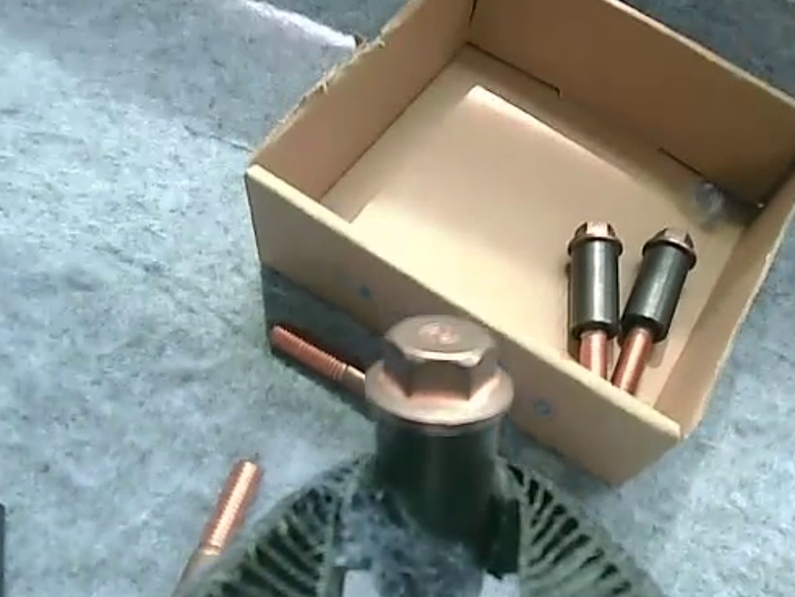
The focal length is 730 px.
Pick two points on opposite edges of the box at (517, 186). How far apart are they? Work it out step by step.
Physical size ≈ 15.9 cm
Endpoints: (326, 78), (744, 315)
Apparent size = √((744 - 326)² + (315 - 78)²) = 481 px
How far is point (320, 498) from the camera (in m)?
0.11
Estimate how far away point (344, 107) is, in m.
0.26
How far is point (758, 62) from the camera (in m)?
0.37
